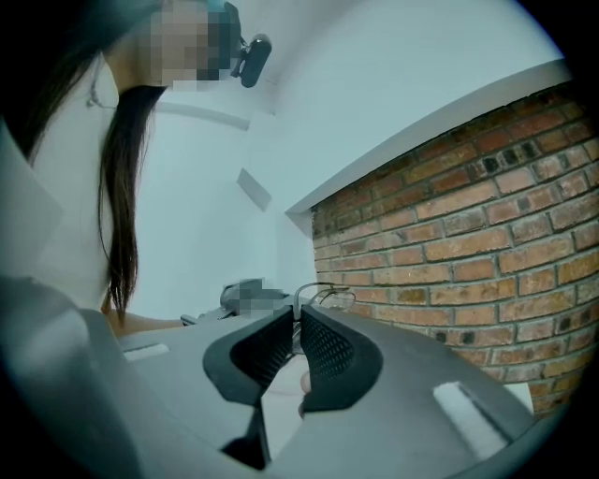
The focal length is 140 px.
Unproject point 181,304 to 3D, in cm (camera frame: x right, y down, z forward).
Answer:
(-49.6, 28.2, 45.1)

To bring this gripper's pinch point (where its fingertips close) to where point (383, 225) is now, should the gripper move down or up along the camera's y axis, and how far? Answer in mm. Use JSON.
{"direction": "up", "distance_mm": 89}

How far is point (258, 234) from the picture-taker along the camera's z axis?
68.0cm

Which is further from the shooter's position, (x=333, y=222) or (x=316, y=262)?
(x=316, y=262)

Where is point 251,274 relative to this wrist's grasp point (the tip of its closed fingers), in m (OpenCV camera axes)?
(-0.220, 0.122, 0.516)

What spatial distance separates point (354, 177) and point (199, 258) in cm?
69.4

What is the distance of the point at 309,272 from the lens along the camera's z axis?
2.223 feet

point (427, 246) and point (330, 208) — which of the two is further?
point (330, 208)

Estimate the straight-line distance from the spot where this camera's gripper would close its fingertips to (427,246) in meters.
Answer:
0.409

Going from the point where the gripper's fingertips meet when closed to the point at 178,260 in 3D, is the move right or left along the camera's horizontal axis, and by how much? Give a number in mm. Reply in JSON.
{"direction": "left", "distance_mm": 508}

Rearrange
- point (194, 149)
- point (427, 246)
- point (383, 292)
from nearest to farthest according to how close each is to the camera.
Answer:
1. point (427, 246)
2. point (383, 292)
3. point (194, 149)

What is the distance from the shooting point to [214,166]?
2.097 feet

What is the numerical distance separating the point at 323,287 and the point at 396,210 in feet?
1.494

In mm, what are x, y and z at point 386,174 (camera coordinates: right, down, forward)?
(295, -215, 419)

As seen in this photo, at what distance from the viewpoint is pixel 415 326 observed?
29.8 centimetres

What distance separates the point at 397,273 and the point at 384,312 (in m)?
0.138

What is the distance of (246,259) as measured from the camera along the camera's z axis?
62.7cm

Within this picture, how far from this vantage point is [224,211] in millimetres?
623

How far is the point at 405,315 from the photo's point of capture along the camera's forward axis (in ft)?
1.076

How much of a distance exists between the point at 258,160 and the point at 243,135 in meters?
0.310

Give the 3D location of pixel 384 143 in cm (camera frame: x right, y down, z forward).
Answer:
(21.5, -23.9, 29.2)

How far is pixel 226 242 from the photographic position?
23.61 inches

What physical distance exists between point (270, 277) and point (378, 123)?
2.254 feet

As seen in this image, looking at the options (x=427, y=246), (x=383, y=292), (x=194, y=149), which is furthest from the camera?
(x=194, y=149)

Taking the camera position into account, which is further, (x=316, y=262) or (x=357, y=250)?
(x=316, y=262)

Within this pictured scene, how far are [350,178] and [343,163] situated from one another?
0.255 ft

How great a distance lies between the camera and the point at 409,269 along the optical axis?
1.130ft
